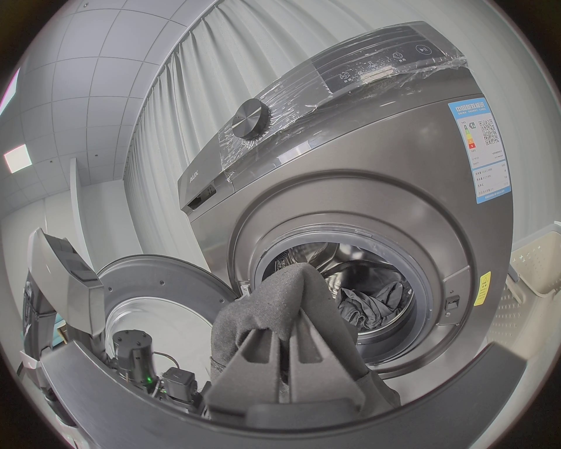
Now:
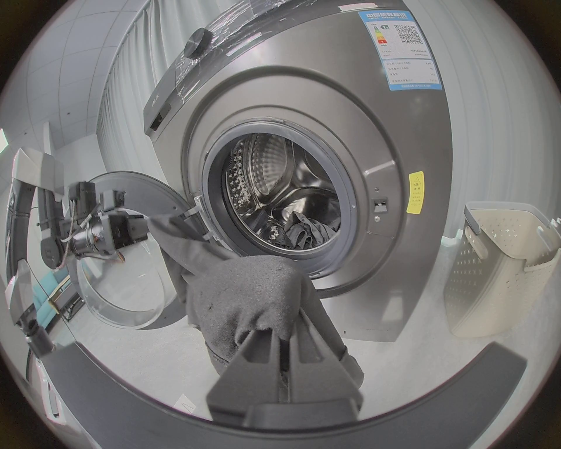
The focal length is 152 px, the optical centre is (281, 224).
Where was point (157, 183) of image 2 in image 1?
[198, 270]
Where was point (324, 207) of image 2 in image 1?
[366, 275]
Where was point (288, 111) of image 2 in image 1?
[371, 221]
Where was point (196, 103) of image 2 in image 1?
[250, 195]
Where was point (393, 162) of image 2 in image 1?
[468, 266]
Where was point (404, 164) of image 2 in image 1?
[478, 268]
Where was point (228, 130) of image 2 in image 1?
[293, 233]
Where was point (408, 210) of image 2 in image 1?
[475, 304]
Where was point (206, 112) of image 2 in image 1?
[262, 207]
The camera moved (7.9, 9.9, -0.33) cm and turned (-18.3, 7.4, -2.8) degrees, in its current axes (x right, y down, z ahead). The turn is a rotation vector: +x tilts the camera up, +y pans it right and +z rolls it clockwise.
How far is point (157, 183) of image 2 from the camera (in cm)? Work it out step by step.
In image 1: (198, 270)
Lens distortion: too large to triangulate
Depth by eye ~ 29.4 cm
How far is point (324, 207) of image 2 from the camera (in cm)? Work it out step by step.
In image 1: (366, 275)
Lens distortion: too large to triangulate
Depth by eye ~ 58.7 cm
